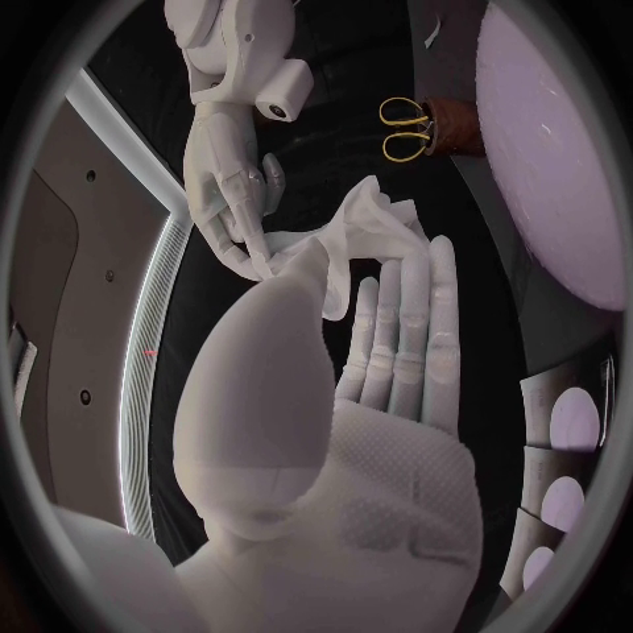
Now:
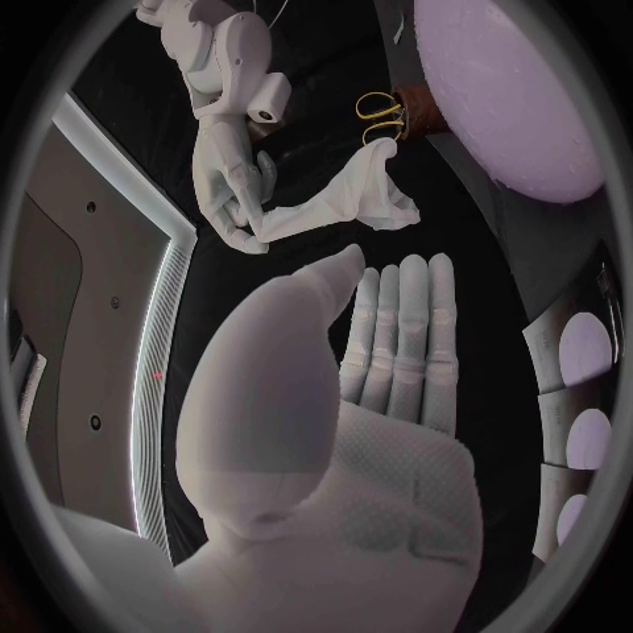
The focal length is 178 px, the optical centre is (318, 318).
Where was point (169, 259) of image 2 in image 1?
[167, 233]
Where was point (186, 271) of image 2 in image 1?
[184, 247]
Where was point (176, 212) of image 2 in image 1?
[177, 186]
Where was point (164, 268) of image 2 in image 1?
[161, 242]
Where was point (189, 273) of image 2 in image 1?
[186, 250]
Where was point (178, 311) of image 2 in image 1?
[173, 288]
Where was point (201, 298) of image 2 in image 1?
[197, 278]
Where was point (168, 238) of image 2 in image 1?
[167, 212]
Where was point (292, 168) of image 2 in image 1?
[301, 155]
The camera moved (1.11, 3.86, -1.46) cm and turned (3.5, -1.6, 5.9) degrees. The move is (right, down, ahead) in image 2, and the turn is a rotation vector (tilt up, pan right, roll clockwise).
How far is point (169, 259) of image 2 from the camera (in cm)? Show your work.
Same point in image 1: (167, 233)
Lens distortion: too large to triangulate
Depth by eye ≈ 110.7 cm
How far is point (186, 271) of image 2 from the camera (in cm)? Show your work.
Same point in image 1: (184, 247)
Lens distortion: too large to triangulate
Depth by eye ≈ 123.1 cm
